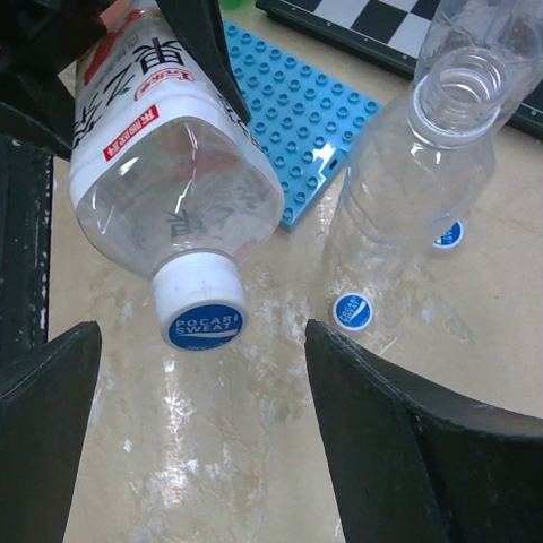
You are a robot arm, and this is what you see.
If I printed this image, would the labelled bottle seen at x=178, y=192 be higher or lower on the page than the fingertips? Higher.
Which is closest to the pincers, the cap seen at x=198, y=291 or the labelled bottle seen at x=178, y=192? The cap.
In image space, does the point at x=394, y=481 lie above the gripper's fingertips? No.
